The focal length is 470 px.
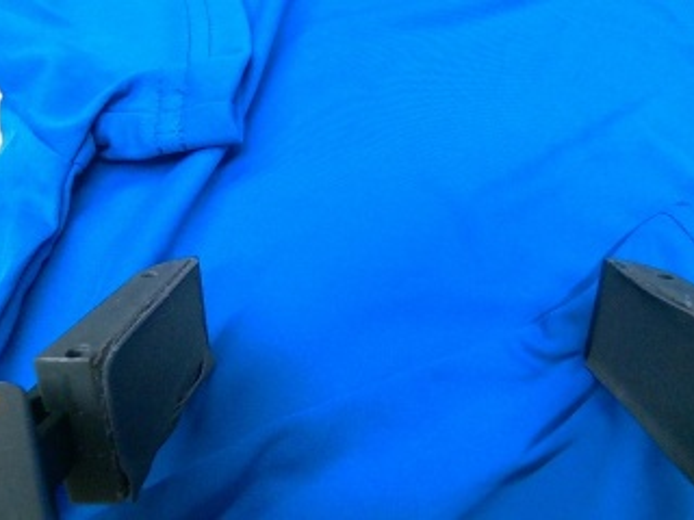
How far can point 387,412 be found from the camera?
98mm

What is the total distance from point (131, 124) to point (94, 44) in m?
0.039

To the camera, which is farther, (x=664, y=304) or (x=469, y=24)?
(x=469, y=24)

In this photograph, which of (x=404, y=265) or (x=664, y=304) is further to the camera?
(x=404, y=265)

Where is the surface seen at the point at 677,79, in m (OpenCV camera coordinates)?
(0.109, -0.060, 0.152)

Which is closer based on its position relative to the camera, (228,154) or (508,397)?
(508,397)

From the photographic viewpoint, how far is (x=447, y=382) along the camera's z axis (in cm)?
10.2

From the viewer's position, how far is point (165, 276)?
0.281 feet

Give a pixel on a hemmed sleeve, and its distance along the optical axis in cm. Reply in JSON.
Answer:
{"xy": [165, 124], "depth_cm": 13.2}

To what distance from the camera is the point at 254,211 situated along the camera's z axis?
0.131 m

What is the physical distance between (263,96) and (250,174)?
0.029m

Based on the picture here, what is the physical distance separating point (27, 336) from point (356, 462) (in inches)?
2.97

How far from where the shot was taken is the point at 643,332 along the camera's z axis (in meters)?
0.082

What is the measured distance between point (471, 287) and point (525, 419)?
0.125 ft

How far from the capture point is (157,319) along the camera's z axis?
3.00 inches

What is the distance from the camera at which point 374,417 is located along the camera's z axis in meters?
0.097

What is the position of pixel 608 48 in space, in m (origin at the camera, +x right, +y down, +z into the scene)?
(0.088, -0.071, 0.156)

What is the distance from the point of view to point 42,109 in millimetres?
125
